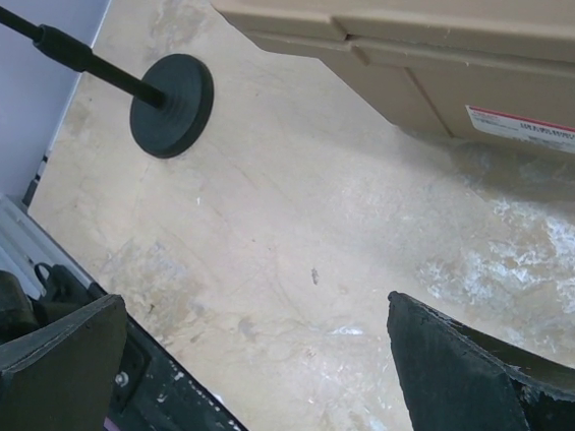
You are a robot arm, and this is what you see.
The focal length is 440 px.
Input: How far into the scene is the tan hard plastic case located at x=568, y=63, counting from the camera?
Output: approx. 0.12 m
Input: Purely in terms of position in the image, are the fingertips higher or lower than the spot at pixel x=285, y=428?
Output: higher
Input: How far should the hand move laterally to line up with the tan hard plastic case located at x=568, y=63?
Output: 0.09 m right
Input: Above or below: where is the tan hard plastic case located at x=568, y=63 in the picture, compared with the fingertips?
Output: above
